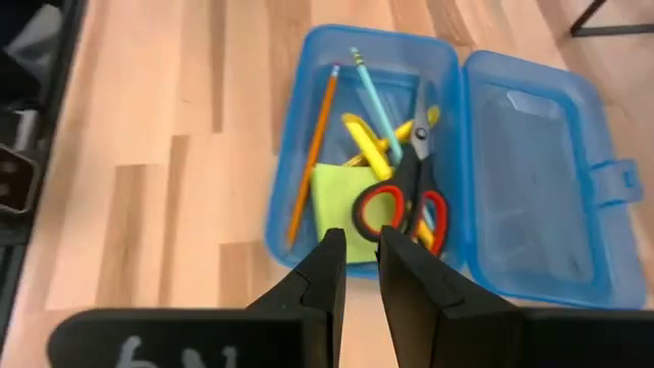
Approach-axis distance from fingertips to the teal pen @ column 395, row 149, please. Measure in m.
0.175 meters

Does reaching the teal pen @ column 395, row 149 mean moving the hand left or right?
right

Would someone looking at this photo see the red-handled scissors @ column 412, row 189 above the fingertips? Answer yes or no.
yes

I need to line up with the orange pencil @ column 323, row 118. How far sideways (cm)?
left 1.7 centimeters

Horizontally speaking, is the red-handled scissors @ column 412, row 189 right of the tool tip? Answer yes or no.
yes

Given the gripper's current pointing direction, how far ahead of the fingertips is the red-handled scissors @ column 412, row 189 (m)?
0.147 meters

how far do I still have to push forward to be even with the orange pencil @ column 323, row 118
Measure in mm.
207 millimeters

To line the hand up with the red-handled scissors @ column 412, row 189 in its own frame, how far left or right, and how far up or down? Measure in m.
right 0.053 meters, then down 0.038 meters

